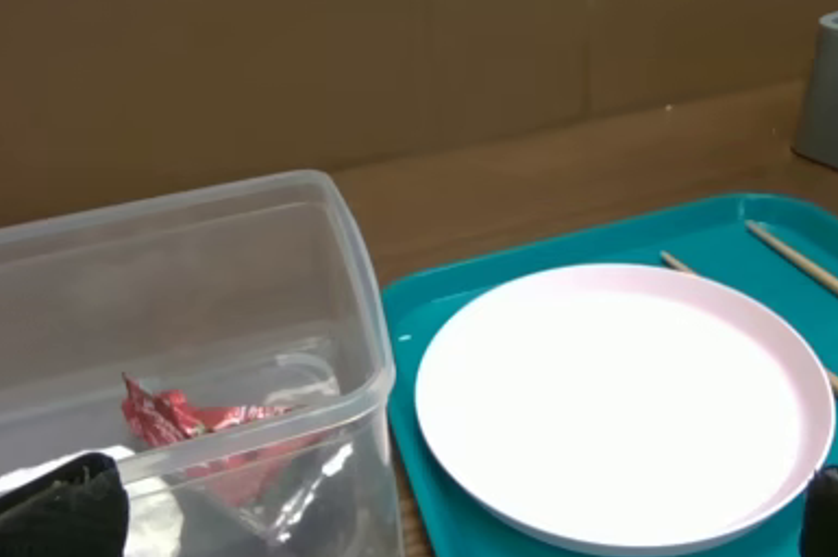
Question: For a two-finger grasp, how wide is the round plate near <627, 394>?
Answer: It's about 18.0 cm across.

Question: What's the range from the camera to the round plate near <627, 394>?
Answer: It's roughly 34.2 cm from the lens.

